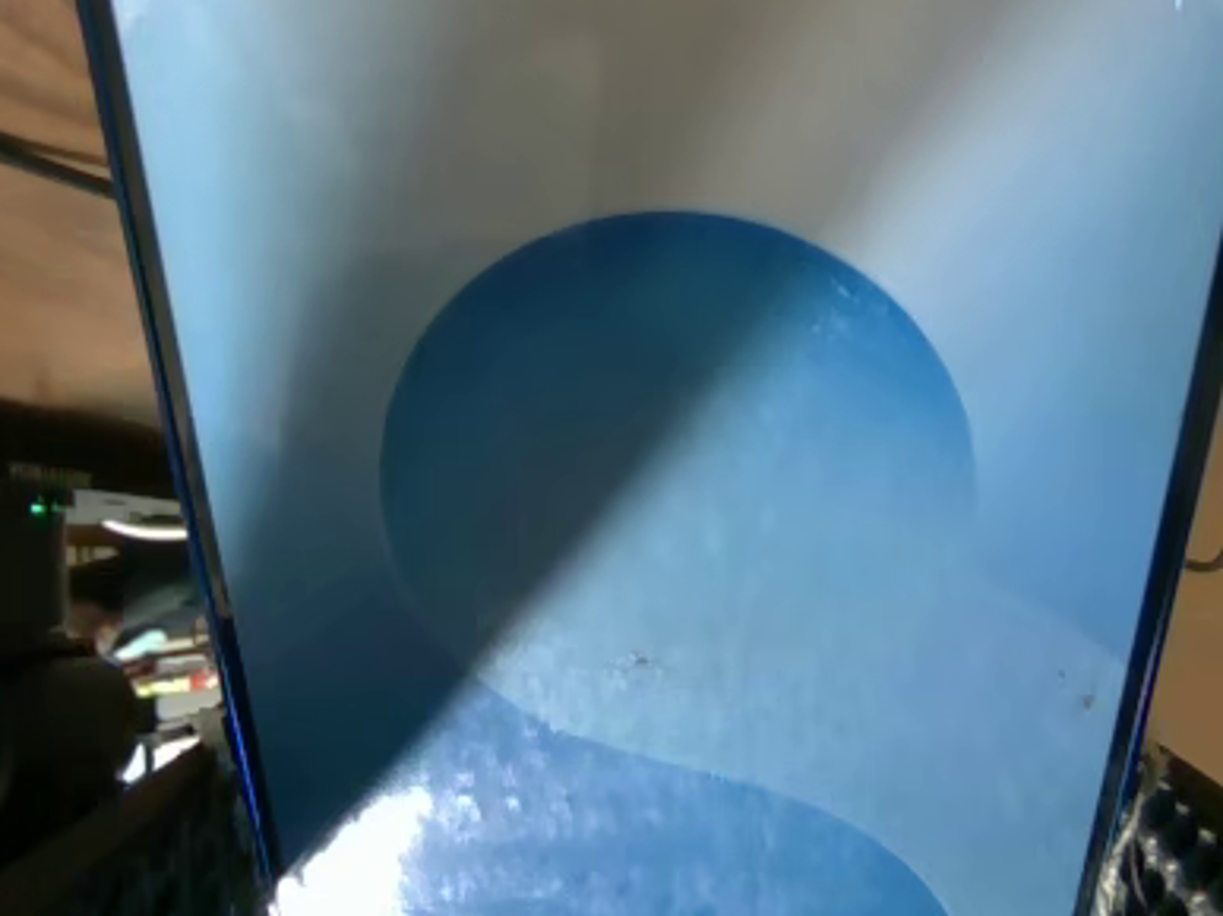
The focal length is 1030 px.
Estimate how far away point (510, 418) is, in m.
0.07
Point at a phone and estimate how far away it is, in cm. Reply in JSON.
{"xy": [690, 181], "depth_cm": 6.4}
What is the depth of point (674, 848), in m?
0.09
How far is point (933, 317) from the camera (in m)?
0.07
